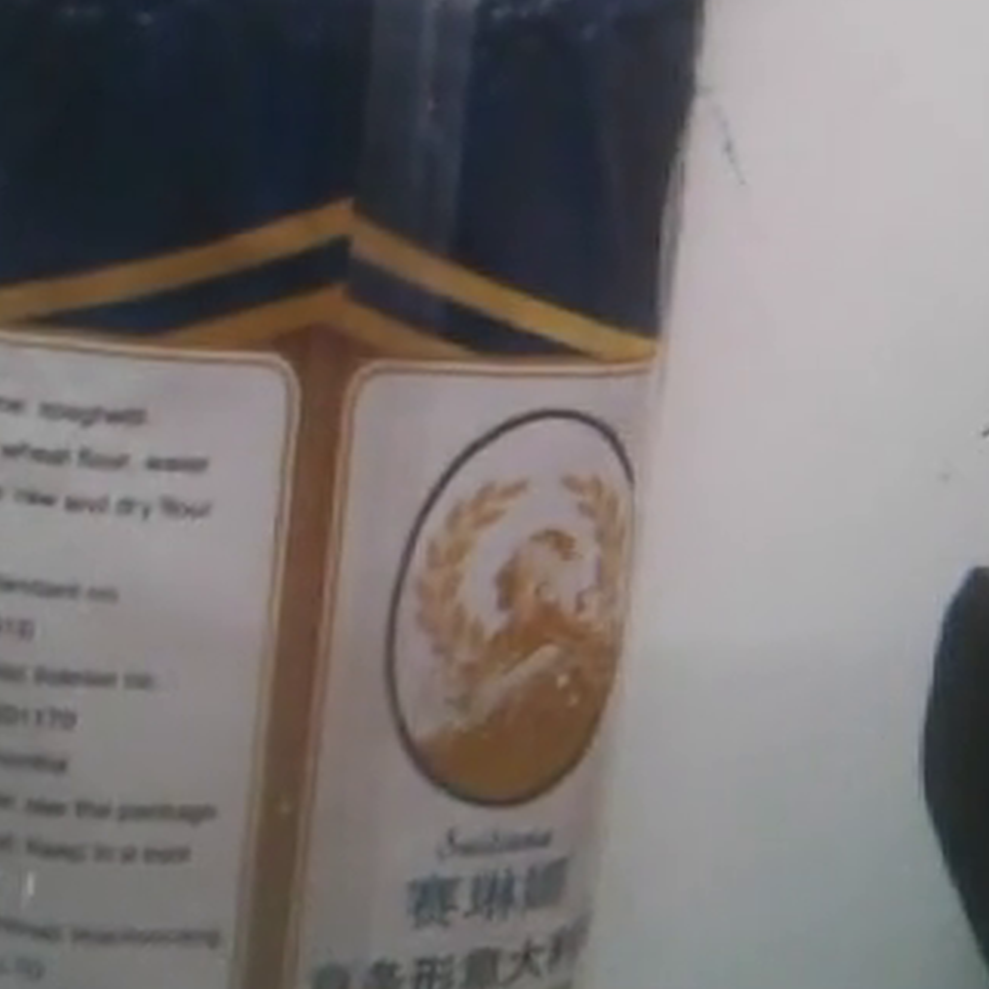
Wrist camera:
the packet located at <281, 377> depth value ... 145 millimeters.
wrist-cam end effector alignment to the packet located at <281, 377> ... Left by 5 millimeters / up by 12 millimeters.
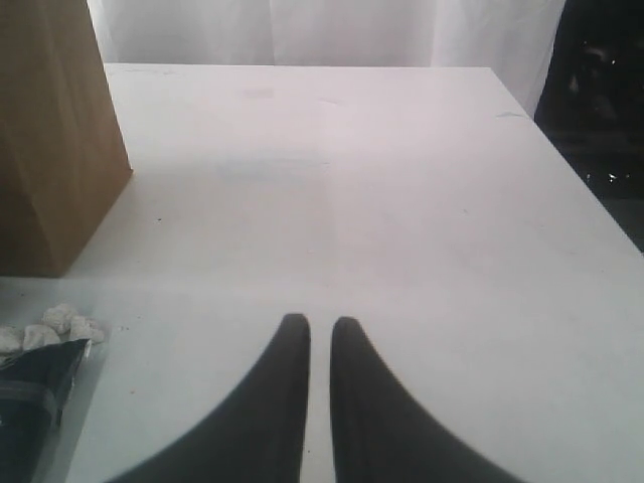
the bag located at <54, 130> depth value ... 342 millimeters.
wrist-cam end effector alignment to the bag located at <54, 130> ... Left by 178 millimeters / up by 10 millimeters.
